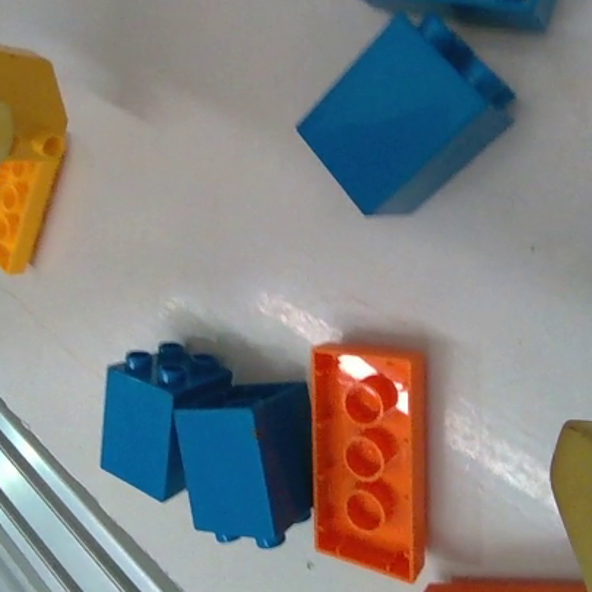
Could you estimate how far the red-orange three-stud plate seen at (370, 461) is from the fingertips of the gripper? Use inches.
3.4in
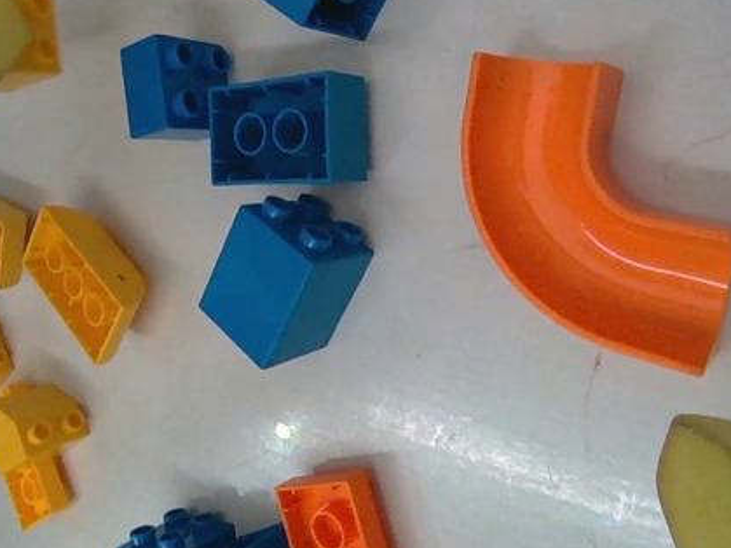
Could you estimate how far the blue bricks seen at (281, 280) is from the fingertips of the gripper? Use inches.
4.0in
